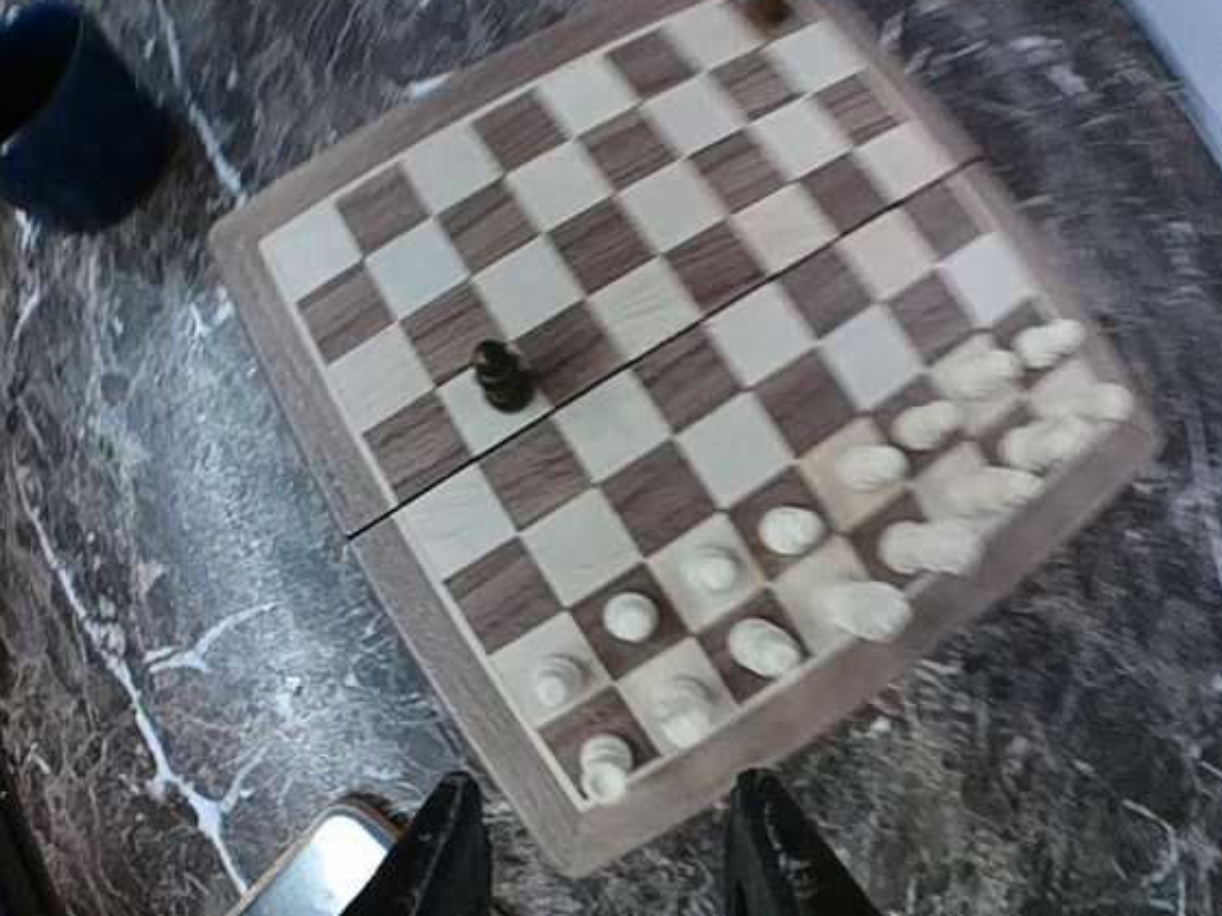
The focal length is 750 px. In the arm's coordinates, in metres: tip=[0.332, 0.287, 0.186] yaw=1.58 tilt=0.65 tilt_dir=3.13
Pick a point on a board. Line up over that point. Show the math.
Board: pixel (739, 250)
Spot straight below the gripper: (605, 675)
Gap right in the picture ≈ 0.050 m
Gap up in the picture ≈ 0.148 m
Picture right, in the arm's axes = (cos(yaw), sin(yaw)) = (cos(1.58), sin(1.58)) = (-0.009, 1.000)
Picture up, in the arm's axes = (-sin(yaw), cos(yaw)) = (-1.000, -0.009)
Move = gap right · picture right + gap up · picture up = 0.050 · (-0.009, 1.000) + 0.148 · (-1.000, -0.009) = (-0.148, 0.049) m
Goal = tip + move = (0.332, 0.287) + (-0.148, 0.049) = (0.184, 0.336) m
Distance to move = √((-0.148)² + 0.049²) = 0.156 m
Lined up to begin with (within 0.02 m)? 0.156 ≥ 0.02, so no
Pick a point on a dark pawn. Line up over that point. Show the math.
Dark pawn: pixel (506, 385)
Spot straight below the gripper: (605, 675)
Gap right in the picture ≈ -0.031 m
Gap up in the picture ≈ 0.094 m
Picture right, in the arm's axes = (cos(yaw), sin(yaw)) = (cos(1.58), sin(1.58)) = (-0.009, 1.000)
Picture up, in the arm's axes = (-sin(yaw), cos(yaw)) = (-1.000, -0.009)
Move = gap right · picture right + gap up · picture up = -0.031 · (-0.009, 1.000) + 0.094 · (-1.000, -0.009) = (-0.094, -0.032) m
Goal = tip + move = (0.332, 0.287) + (-0.094, -0.032) = (0.238, 0.255) m
Distance to move = √((-0.094)² + (-0.032)²) = 0.099 m
Lined up to begin with (within 0.02 m)? 0.099 ≥ 0.02, so no
